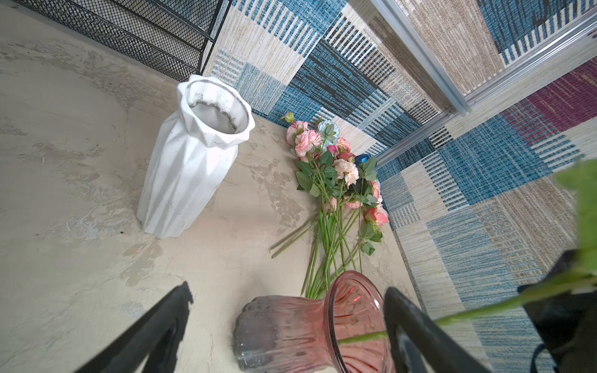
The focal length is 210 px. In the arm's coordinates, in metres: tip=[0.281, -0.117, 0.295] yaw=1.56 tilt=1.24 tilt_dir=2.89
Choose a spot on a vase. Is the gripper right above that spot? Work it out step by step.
Vase: pixel (202, 134)
Spot straight below the gripper: (158, 345)
Offset right in the picture ≈ -0.053 m (measured parallel to the ground, though from here the point appears right of the landing spot)
Offset up in the picture ≈ 0.116 m
Picture right, in the arm's axes = (cos(yaw), sin(yaw)) = (cos(1.56), sin(1.56)) = (0.011, 1.000)
Picture up, in the arm's axes = (-sin(yaw), cos(yaw)) = (-1.000, 0.011)
Move = offset right · picture right + offset up · picture up = -0.053 · (0.011, 1.000) + 0.116 · (-1.000, 0.011) = (-0.117, -0.052) m
Target = tip + move = (0.281, -0.117) + (-0.117, -0.052) = (0.164, -0.169) m
Distance to move = √((-0.117)² + (-0.052)²) = 0.128 m
Lined up (within 0.02 m)? 0.128 ≥ 0.02, so no
